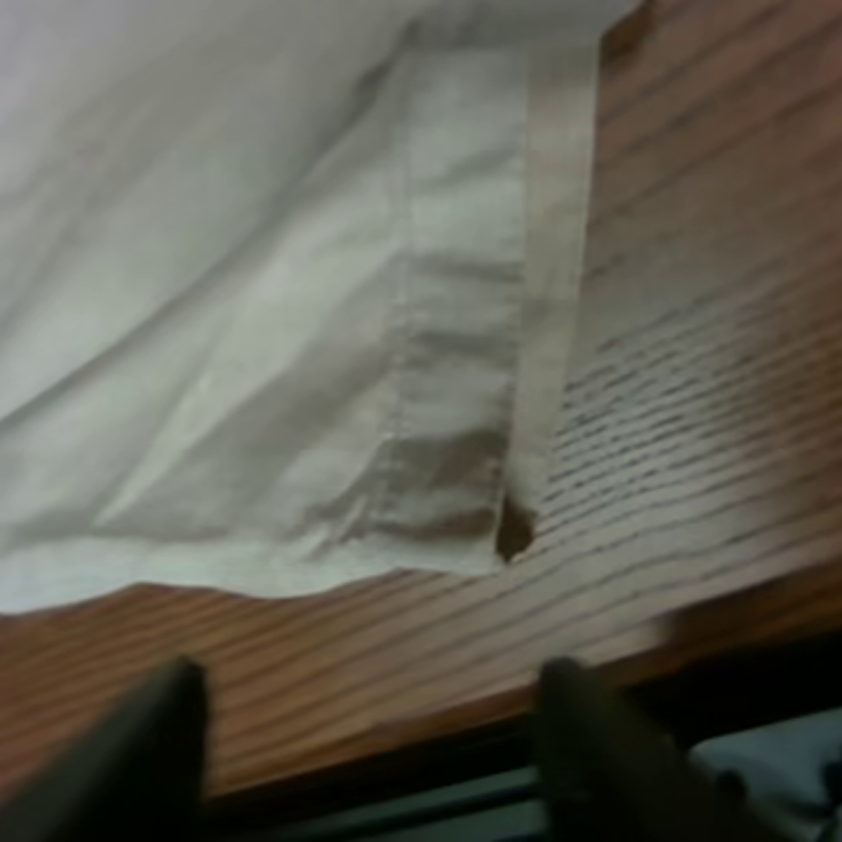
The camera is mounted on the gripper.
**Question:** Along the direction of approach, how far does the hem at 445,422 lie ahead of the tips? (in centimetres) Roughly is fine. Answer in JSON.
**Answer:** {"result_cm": 8}

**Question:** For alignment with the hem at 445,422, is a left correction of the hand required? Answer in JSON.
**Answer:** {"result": false}

